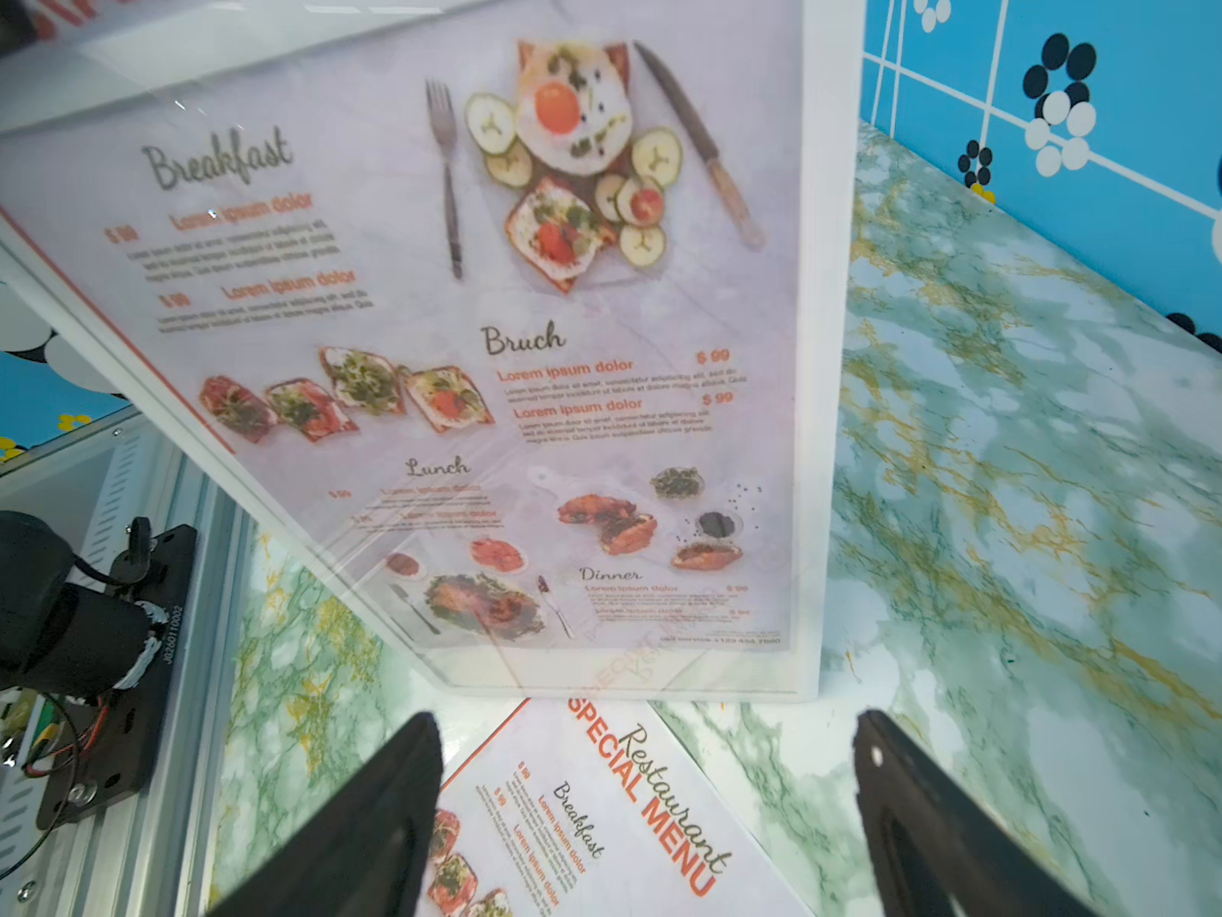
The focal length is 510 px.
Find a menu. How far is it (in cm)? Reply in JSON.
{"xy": [434, 246], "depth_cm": 12.4}
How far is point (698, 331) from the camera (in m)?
0.132
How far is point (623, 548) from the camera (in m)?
0.196
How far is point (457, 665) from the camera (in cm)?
28.4
